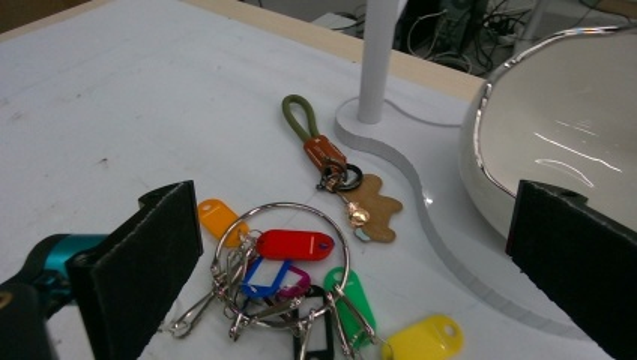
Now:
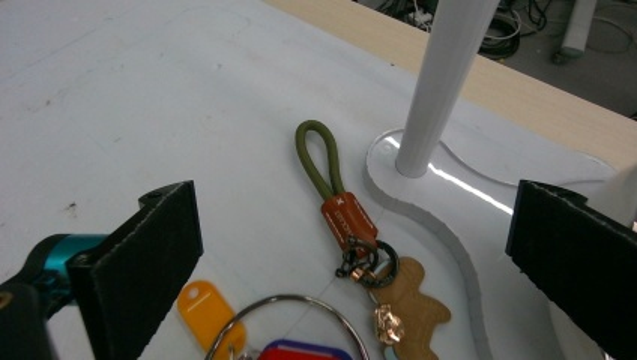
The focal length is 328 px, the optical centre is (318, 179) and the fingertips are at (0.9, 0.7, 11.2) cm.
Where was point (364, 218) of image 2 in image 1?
[335, 151]
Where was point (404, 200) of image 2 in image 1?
[365, 136]
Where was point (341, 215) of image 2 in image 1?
[319, 148]
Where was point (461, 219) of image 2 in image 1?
[406, 145]
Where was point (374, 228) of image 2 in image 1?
[344, 156]
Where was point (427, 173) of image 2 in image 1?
[381, 121]
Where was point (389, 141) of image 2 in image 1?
[352, 104]
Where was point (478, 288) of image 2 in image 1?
[420, 184]
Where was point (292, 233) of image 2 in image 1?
[280, 166]
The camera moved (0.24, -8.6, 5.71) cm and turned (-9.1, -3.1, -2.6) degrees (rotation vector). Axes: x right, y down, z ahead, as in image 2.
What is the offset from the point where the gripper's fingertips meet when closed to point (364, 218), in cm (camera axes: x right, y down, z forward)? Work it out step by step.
In image 1: (335, 151)
Lens distortion: small
With the camera's turn undone = (335, 151) rotated by (9.1, 3.1, 2.6) degrees = (356, 98)
Parallax in y = 98 - 218 = -120 px
Pixels from centre = 98 - 179 = -81 px
Depth = (focal length * move down - pixels from centre * move ahead) / parallax = (328 * (-8.6) - (-81) * 5.71) / (-120) = (-2820.8 - (-462.51)) / (-120) = -2358.29 / (-120) = 19.7 cm
Right of the camera = (x - centre x) * depth / focal length = (364 - 318) * 19.7 / 328 = 2.8 cm
Down from the camera = (y - centre y) * depth / focal length = (218 - 179) * 19.7 / 328 = 2.3 cm
From the fingertips = (right, down, depth) - fingertips = (2.8, 2.3, 19.7) - (0.9, 0.7, 11.2) = (1.9, 1.6, 8.5) cm
Between the fingers? no
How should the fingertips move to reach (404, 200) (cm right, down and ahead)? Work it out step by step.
In image 1: (365, 136)
Lens distortion: small
With the camera's turn undone = (365, 136) rotated by (9.1, 3.1, 2.6) degrees = (388, 83)
Parallax in y = 83 - 200 = -117 px
Pixels from centre = 83 - 179 = -96 px
Depth = (focal length * move down - pixels from centre * move ahead) / parallax = (328 * (-8.6) - (-96) * 5.71) / (-117) = (-2820.8 - (-548.16)) / (-117) = -2272.64 / (-117) = 19.4 cm
Right of the camera = (x - centre x) * depth / focal length = (404 - 318) * 19.4 / 328 = 5.1 cm
Down from the camera = (y - centre y) * depth / focal length = (200 - 179) * 19.4 / 328 = 1.2 cm
From the fingertips = (right, down, depth) - fingertips = (5.1, 1.2, 19.4) - (0.9, 0.7, 11.2) = (4.2, 0.5, 8.2) cm
Between the fingers? no
